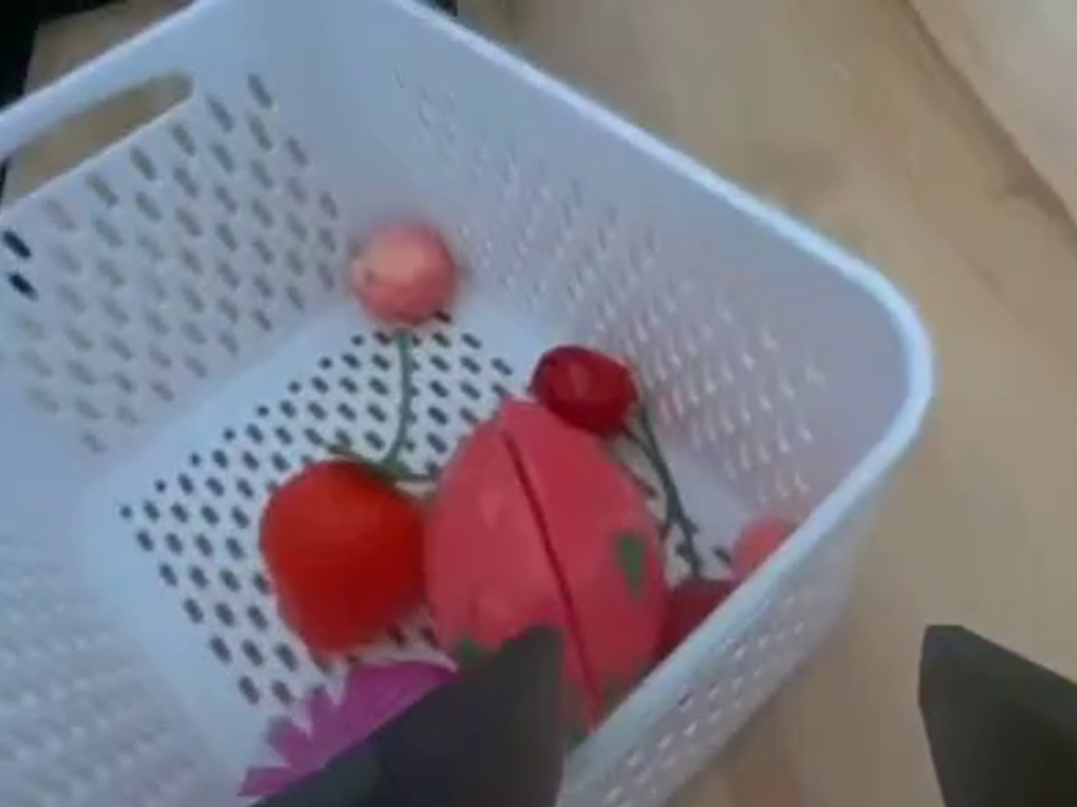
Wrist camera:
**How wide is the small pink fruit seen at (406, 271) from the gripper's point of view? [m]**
I'd estimate 0.027 m.

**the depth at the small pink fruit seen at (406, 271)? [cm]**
It's about 24.3 cm away.

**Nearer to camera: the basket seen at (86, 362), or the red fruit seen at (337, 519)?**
The red fruit, I think.

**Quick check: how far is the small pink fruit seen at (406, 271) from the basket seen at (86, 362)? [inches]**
My estimate is 3.2 in.

